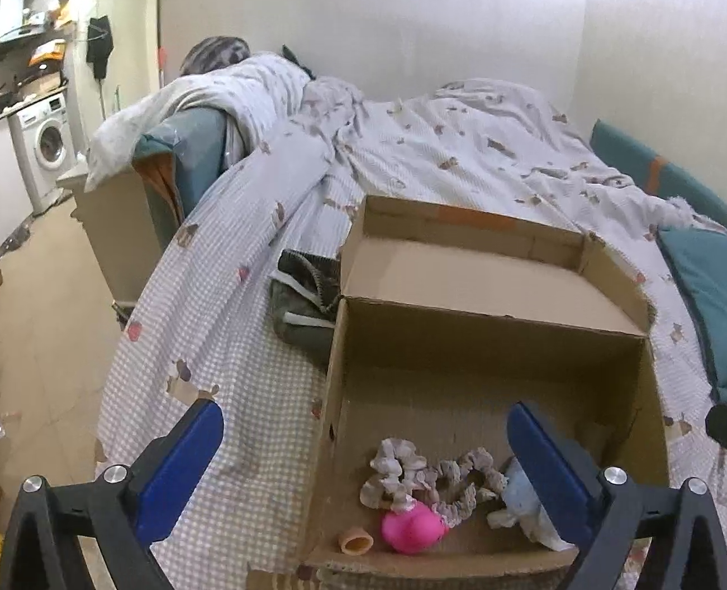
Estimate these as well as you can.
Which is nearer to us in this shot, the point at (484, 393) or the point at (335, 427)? Between the point at (484, 393) and the point at (335, 427), the one that comes first in depth is the point at (335, 427).
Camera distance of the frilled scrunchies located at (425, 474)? The camera depth at the frilled scrunchies located at (425, 474) is 25.4 centimetres.
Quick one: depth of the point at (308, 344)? Relative to the camera, the point at (308, 344) sits at a depth of 36.1 centimetres.
